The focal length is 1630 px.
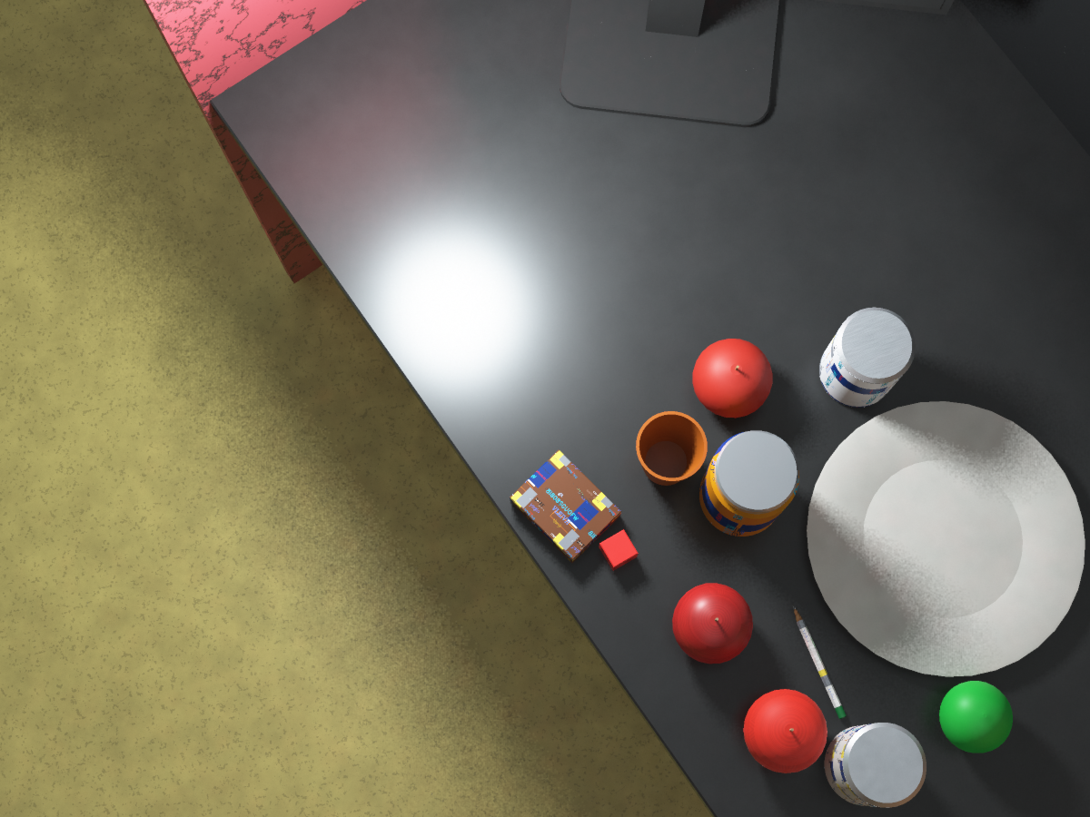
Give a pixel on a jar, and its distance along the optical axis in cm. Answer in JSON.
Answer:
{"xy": [748, 483], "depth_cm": 147.2}

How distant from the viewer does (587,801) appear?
2.161 m

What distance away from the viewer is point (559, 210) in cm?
167.5

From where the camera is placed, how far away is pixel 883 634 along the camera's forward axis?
1566 mm

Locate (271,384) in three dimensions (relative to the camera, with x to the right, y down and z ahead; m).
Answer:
(-0.383, -0.034, 2.287)

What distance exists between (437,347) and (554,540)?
0.233 metres

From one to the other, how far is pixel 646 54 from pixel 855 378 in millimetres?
424

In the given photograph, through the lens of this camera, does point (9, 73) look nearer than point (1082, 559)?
No

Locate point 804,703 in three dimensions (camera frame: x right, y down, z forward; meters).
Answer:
(0.239, 0.272, 1.506)

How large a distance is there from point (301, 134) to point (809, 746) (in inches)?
31.42

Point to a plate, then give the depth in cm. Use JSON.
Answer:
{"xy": [946, 538], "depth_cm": 159.6}

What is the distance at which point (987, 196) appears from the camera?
1.677 m

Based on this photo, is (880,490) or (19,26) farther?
(19,26)

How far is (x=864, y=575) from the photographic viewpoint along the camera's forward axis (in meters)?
1.585

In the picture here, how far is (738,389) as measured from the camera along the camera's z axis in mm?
1563

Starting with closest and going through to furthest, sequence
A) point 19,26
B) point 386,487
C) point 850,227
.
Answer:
1. point 850,227
2. point 386,487
3. point 19,26

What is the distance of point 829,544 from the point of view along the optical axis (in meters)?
1.586

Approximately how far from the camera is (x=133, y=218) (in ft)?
7.680

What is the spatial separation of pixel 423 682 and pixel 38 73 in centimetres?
105.3
